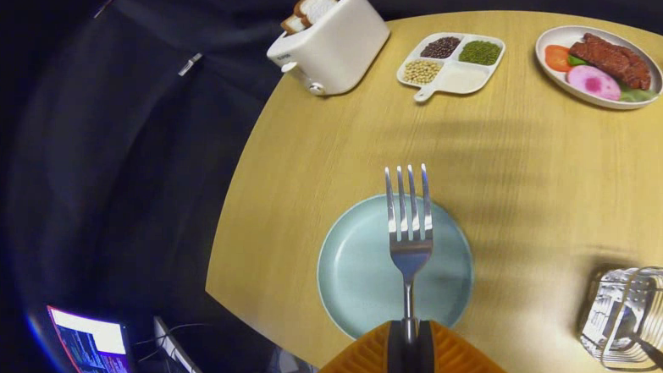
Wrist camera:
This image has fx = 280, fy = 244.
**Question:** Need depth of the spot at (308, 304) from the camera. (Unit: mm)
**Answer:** Depth: 377 millimetres.

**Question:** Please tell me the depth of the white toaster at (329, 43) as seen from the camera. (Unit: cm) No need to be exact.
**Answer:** 41 centimetres, roughly.

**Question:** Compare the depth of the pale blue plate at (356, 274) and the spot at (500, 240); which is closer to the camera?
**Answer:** I'd say the spot at (500, 240).

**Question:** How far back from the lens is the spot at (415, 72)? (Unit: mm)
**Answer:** Roughly 408 millimetres.

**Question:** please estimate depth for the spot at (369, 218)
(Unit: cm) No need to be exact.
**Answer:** Estimated at 35 centimetres.

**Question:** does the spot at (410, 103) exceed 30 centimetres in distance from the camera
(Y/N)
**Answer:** Y

